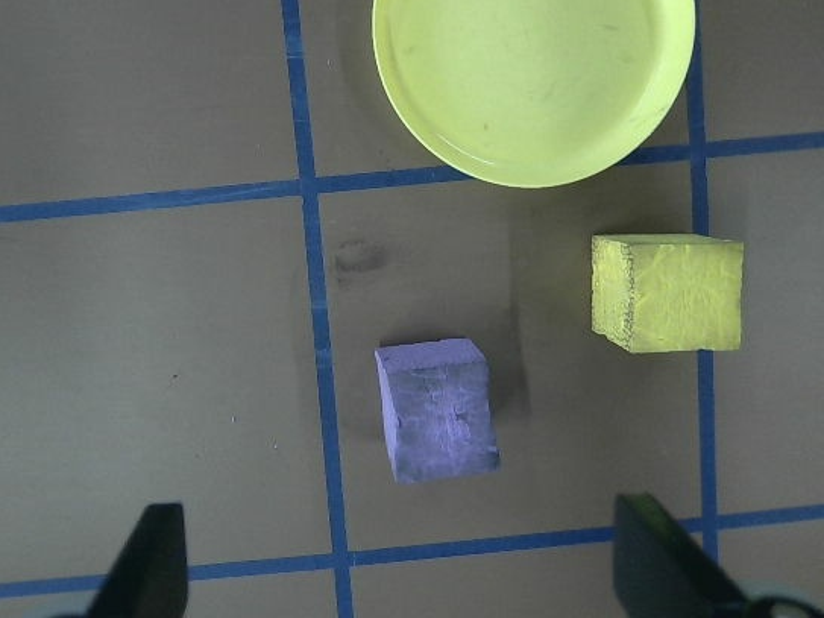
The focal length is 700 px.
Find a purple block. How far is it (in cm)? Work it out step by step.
Position in the image: (434, 383)
Endpoints: (428, 342), (446, 477)
Span in the image = √((446 − 428)² + (477 − 342)²) = 136 px
Real span ≈ 7.8 cm
Depth = focal length × real span / span in the image = 700 × 7.8 / 136 = 40.1 cm
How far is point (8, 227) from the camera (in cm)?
42.3
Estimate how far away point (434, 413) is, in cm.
37.9
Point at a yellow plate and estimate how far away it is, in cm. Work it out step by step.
Position in the image: (536, 17)
Endpoints: (374, 37), (692, 37)
Span in the image = 692 − 374 = 318 px
Real span ≈ 18.3 cm
Depth = focal length × real span / span in the image = 700 × 18.3 / 318 = 40.3 cm
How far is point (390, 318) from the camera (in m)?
0.433
